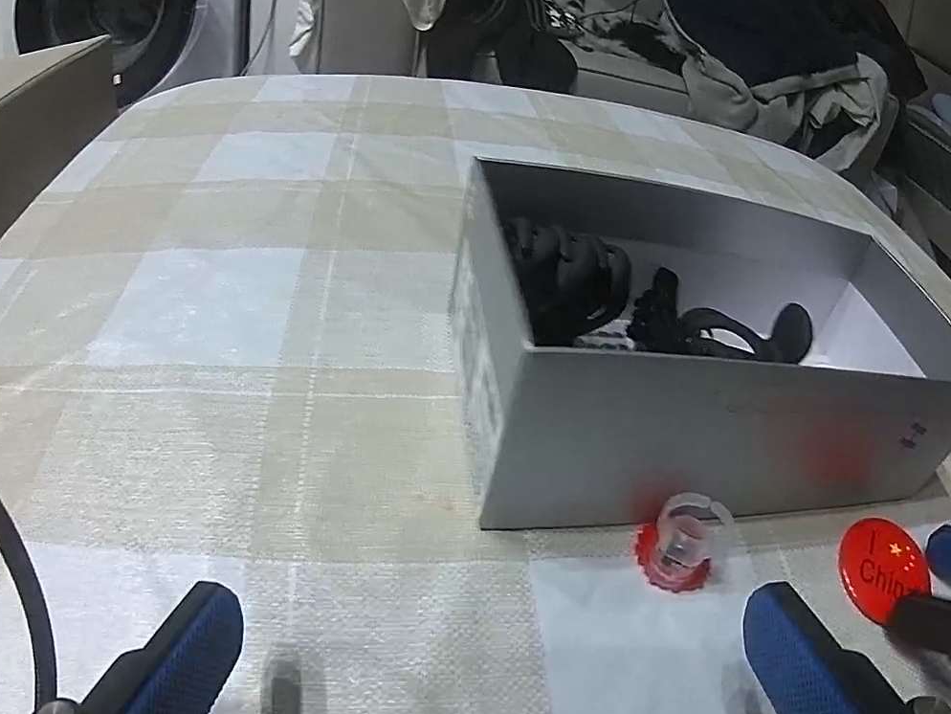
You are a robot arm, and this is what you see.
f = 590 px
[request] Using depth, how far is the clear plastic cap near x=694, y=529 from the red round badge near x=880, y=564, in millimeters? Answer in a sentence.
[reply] The 3D distance between the clear plastic cap near x=694, y=529 and the red round badge near x=880, y=564 comes to 81 millimetres.
